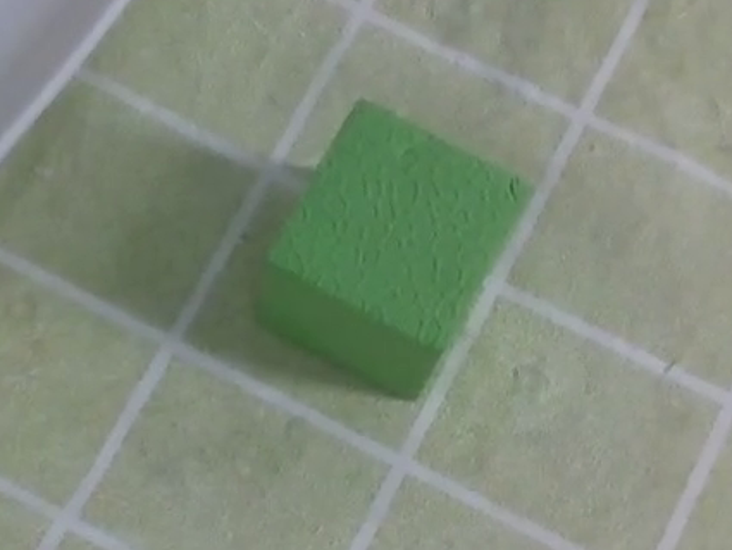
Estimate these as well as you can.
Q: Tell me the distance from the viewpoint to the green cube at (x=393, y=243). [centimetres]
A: 26.5cm.
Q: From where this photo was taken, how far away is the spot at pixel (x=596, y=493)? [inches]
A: 11.5in.
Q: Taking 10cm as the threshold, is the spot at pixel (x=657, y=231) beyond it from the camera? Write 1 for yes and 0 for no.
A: 1
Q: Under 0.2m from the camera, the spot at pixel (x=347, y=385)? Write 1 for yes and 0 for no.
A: 0
